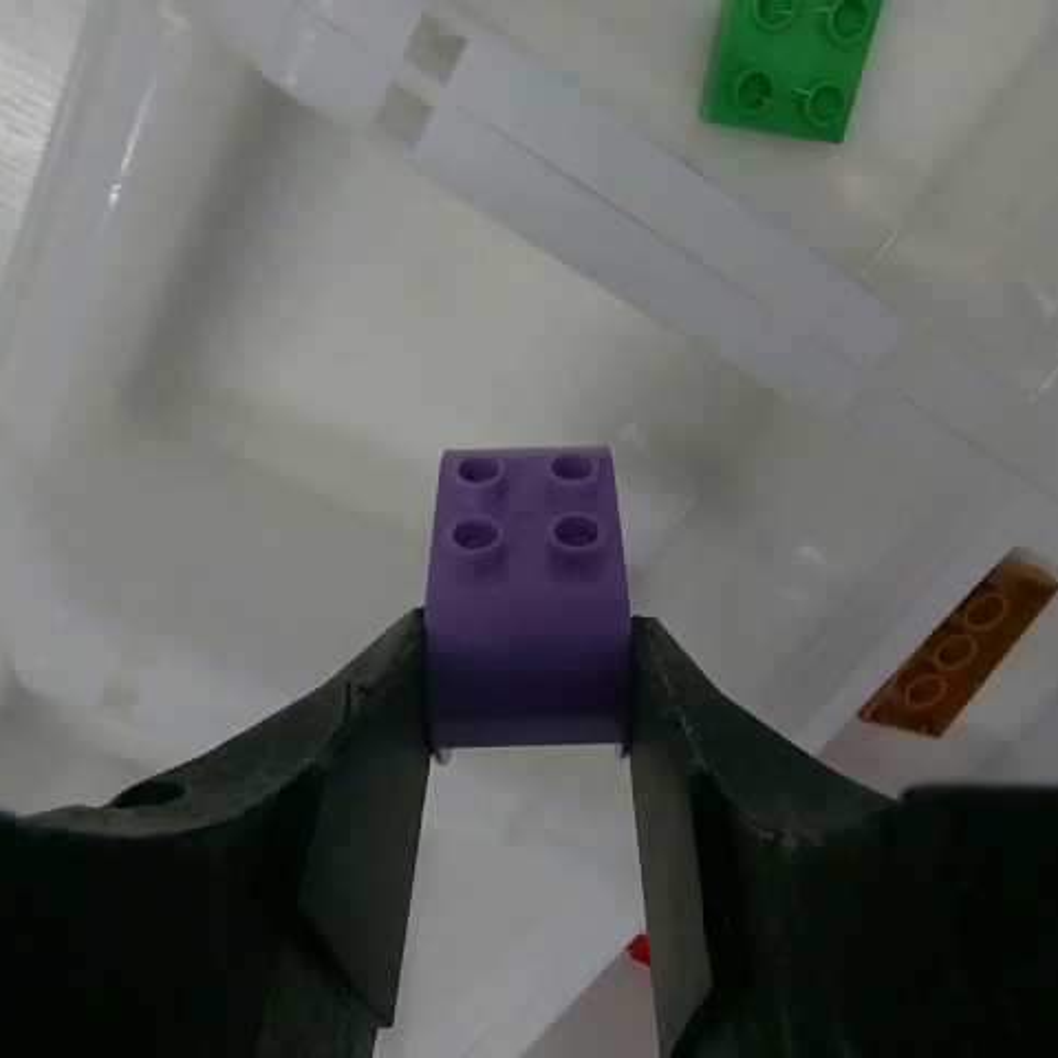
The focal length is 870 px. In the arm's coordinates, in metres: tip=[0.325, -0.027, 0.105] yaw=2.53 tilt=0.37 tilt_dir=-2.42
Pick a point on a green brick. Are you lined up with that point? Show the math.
Green brick: at (805, 62)
Where the gripper would land: (530, 631)
Gap right in the image ≈ 0.064 m
Gap up in the image ≈ 0.085 m
Image right, in the arm's axes = (cos(yaw), sin(yaw)) = (cos(2.53), sin(2.53)) = (-0.819, 0.574)
Image up, in the arm's axes = (-sin(yaw), cos(yaw)) = (-0.574, -0.819)
Move = gap right * image right + gap up * image up = 0.064 * (-0.819, 0.574) + 0.085 * (-0.574, -0.819) = (-0.101, -0.033) m
New position = tip + move = (0.325, -0.027) + (-0.101, -0.033) = (0.224, -0.060) m
Distance to move = sqrt((-0.101)^2 + (-0.033)^2) = 0.106 m
Lined up (within 0.02 m)? 0.106 >= 0.02, so no
